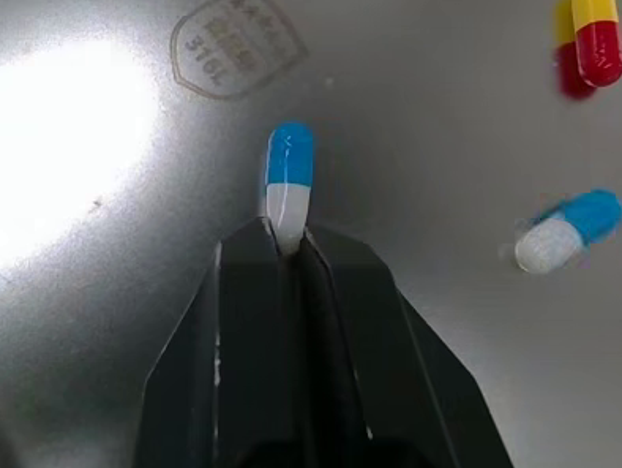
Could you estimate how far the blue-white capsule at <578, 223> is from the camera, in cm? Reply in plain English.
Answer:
In camera coordinates, the blue-white capsule at <578, 223> has a depth of 11.1 centimetres.
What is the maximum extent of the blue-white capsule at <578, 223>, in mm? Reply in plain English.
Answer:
The estimate for the length of the blue-white capsule at <578, 223> is 22 millimetres.
